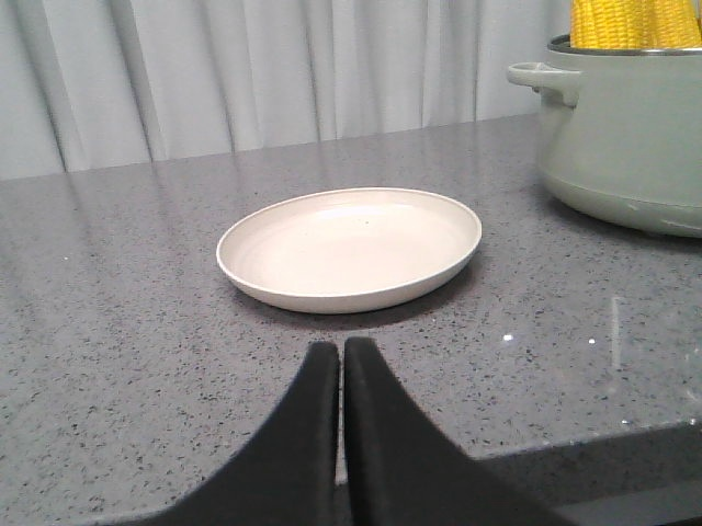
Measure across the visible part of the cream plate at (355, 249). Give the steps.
Physical size ~ 18.0 cm
Edge pixels: (218, 263), (481, 238)
Size in pixels = sqrt((481 - 218)**2 + (263 - 238)**2) = 264 px
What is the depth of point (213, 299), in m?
0.374
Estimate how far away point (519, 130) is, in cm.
73.5
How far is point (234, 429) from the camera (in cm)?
25.4
